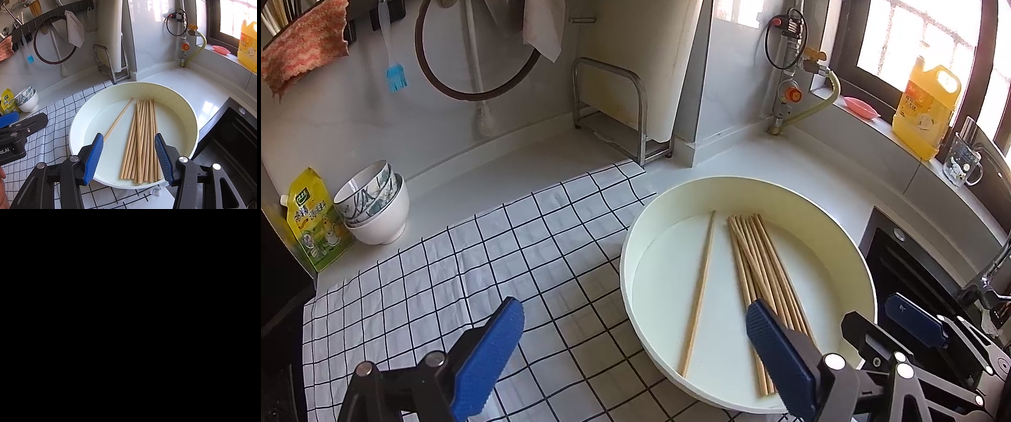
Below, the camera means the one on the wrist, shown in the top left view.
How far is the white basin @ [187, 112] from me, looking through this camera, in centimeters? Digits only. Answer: 25.7
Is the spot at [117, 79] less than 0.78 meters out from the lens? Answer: Yes
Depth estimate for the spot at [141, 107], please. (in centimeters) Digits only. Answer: 33.7
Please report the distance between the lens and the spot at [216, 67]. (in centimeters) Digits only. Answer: 41.6
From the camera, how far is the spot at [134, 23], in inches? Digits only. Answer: 14.2
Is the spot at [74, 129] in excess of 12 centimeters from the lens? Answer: Yes
